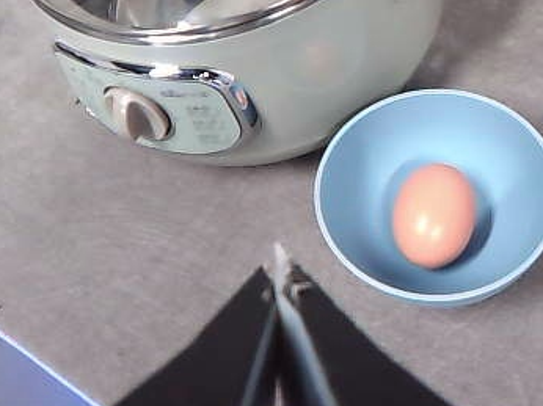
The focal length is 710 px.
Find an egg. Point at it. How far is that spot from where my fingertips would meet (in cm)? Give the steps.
Where the fingertips would meet: at (280, 281), depth ≈ 13.4 cm
Egg: at (433, 213), depth ≈ 36.8 cm
Ahead = object depth − fingertip depth = 36.8 − 13.4 = 23.4 cm
Right of the fingertips ≈ 8.0 cm
Down from the fingertips ≈ 1.0 cm
Total distance = √(ahead² + right² + down²) = √(23.4² + 8.0² + 1.0²) = 24.7 cm
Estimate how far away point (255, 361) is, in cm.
9.3
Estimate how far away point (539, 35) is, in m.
0.461
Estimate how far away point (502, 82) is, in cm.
44.8
